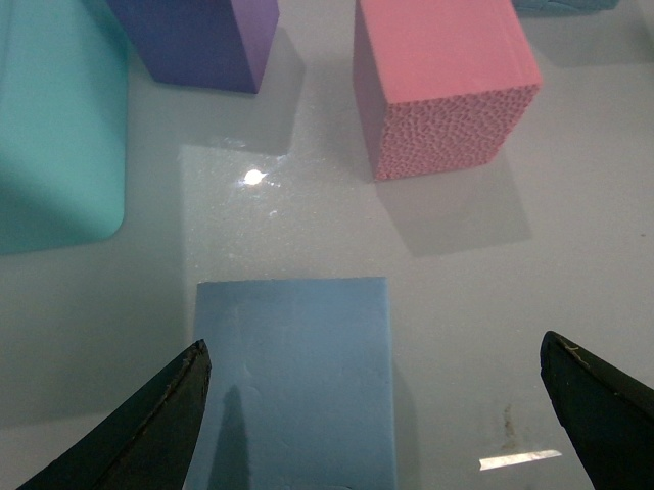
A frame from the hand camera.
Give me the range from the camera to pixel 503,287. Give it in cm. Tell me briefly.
Close to 18.6 centimeters.
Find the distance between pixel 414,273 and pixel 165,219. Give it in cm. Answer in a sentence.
My estimate is 12.3 centimeters.
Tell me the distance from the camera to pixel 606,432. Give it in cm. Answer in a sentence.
The camera is 8.0 centimeters from pixel 606,432.
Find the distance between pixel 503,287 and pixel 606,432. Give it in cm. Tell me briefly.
Looks like 11.1 centimeters.
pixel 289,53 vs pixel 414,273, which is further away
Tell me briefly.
Probably pixel 289,53.
